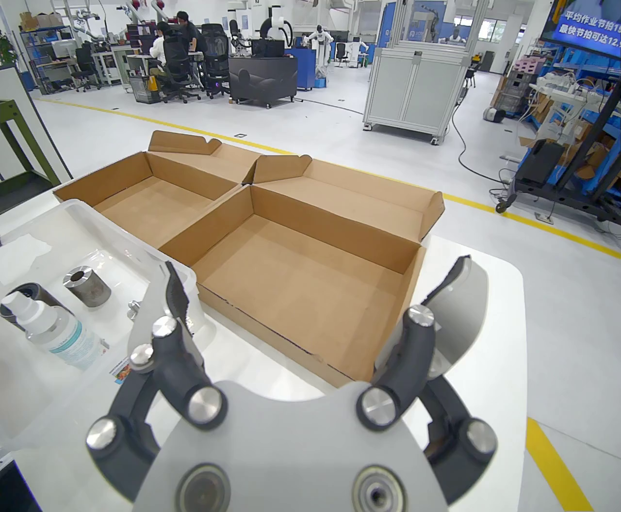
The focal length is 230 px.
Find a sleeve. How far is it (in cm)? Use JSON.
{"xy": [87, 286], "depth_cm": 31.0}
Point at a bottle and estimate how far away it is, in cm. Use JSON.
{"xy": [53, 330], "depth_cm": 22.0}
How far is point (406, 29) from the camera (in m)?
2.35
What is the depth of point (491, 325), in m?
0.32
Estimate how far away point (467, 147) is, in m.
2.61
